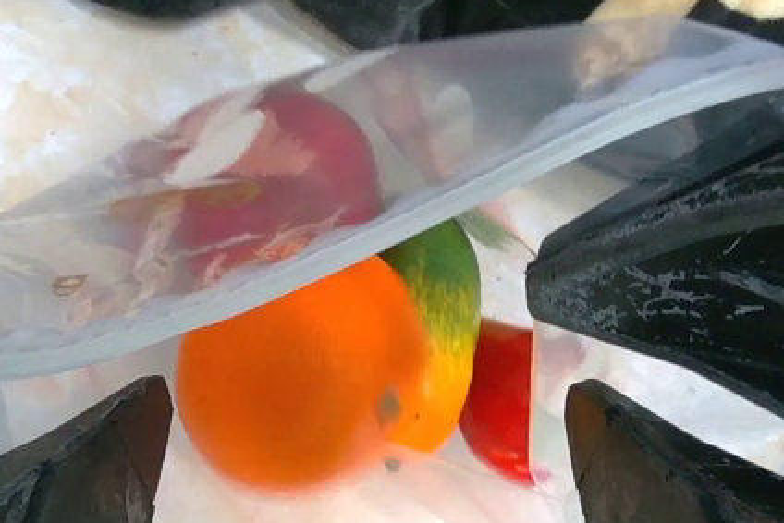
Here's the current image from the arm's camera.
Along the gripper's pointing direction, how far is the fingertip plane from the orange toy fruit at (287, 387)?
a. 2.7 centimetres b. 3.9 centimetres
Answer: a
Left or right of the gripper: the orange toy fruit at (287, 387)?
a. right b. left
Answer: b
